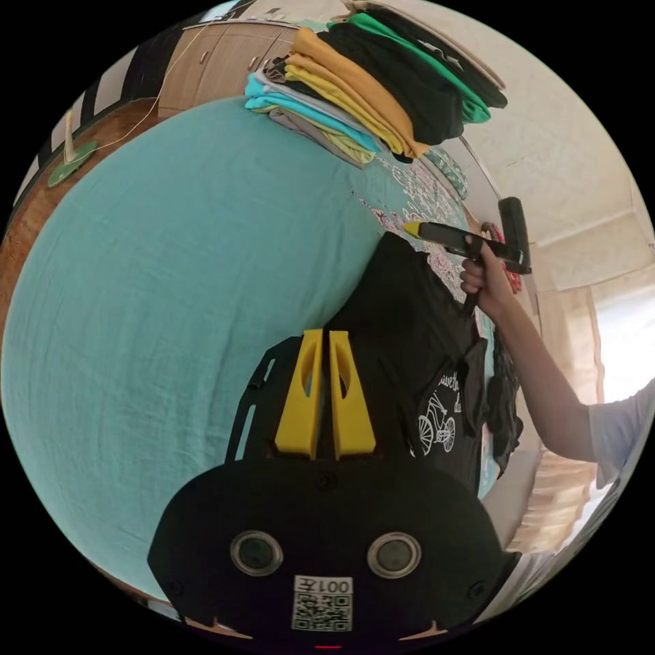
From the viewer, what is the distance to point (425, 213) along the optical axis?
1.538 feet

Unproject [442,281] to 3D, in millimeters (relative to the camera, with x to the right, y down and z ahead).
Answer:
(242, -114, 368)

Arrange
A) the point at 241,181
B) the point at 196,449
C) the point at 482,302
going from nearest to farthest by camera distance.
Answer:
the point at 196,449 < the point at 241,181 < the point at 482,302

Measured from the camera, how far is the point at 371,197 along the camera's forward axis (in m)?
0.311

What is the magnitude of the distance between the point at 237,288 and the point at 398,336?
201mm

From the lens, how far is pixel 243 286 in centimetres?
15.5

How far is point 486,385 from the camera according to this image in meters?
0.488

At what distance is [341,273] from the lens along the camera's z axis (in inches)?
8.70

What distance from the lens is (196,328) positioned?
0.127 m

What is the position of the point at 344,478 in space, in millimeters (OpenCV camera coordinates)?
(4, 43, 47)

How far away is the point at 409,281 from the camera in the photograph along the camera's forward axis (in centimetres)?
28.7

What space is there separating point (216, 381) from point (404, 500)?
0.140 m

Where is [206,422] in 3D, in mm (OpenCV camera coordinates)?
(-93, 66, 116)

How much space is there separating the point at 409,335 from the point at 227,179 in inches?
12.26

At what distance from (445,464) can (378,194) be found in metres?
0.548

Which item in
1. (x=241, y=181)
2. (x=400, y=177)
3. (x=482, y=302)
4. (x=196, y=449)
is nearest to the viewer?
(x=196, y=449)

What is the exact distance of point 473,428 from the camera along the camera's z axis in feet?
1.108

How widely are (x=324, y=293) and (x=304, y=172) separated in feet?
0.676

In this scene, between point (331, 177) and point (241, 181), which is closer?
point (241, 181)

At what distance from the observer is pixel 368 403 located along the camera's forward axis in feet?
0.252

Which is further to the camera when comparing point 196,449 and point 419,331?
point 419,331

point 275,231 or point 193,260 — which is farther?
point 275,231

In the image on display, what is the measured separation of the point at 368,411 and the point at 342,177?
37.7cm
